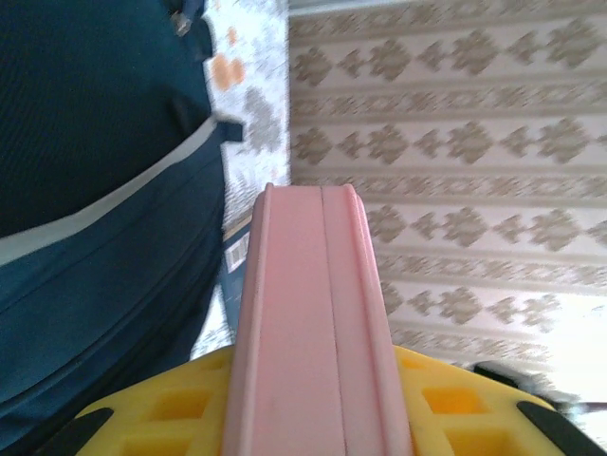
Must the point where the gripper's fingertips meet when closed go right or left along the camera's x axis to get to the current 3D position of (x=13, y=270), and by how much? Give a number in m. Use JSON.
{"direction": "left", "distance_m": 0.096}

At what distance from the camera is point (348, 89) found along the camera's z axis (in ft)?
2.161

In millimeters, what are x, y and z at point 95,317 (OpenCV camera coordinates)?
(-87, 37, 151)

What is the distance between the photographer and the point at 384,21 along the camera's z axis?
0.623 metres

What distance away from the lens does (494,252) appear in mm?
628

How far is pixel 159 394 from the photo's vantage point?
7.1cm

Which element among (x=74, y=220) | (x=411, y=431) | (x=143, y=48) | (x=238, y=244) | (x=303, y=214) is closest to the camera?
(x=411, y=431)

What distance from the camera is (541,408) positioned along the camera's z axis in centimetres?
6.2

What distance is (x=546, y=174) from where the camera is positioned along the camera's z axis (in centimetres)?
58.7

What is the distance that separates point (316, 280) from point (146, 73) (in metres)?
0.199

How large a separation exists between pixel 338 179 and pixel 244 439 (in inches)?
25.58

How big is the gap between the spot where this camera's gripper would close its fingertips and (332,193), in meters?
0.045

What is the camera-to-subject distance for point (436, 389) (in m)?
0.069

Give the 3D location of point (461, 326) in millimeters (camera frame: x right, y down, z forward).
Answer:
(279, 176, 663)

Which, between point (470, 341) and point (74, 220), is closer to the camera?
point (74, 220)

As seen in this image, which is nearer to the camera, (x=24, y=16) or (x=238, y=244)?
(x=24, y=16)

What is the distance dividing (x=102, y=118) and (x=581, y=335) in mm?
740

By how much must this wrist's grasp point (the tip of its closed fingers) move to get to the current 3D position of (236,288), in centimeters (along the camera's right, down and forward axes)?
(-8.6, 3.8, 35.2)

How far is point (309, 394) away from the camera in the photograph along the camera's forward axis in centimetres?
6.0

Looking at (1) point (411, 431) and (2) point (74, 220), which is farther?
(2) point (74, 220)

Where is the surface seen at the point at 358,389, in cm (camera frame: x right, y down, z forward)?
(0.9, 2.7, 6.1)

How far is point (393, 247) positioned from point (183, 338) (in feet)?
1.708

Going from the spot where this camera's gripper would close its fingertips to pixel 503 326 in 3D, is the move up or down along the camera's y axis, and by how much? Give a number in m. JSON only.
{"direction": "down", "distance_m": 0.136}

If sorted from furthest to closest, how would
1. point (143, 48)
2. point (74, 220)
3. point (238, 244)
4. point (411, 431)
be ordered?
point (238, 244)
point (143, 48)
point (74, 220)
point (411, 431)

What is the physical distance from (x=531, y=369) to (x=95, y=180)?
730 mm

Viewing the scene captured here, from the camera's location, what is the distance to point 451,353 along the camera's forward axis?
676mm
